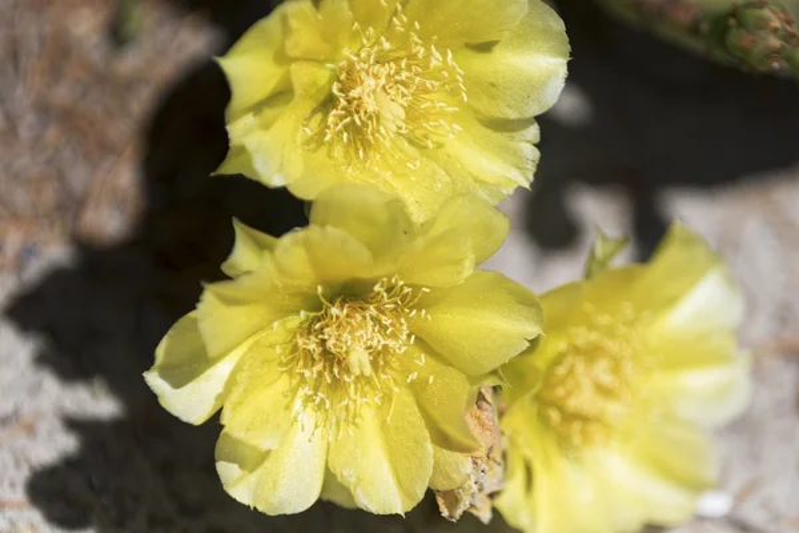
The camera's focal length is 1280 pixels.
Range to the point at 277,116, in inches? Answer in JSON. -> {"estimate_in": 9.8}
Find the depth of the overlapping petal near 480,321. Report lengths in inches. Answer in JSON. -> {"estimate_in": 9.8}
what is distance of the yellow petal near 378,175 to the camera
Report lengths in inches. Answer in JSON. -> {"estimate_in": 10.2}
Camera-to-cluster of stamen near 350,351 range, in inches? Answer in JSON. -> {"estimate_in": 9.9}
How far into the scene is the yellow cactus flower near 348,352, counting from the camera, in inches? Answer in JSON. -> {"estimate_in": 10.0}
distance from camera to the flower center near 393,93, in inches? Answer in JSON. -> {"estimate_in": 10.3}
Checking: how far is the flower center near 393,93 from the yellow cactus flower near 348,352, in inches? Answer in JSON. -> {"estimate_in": 2.1}
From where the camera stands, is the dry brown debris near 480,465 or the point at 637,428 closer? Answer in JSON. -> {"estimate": "dry brown debris near 480,465"}
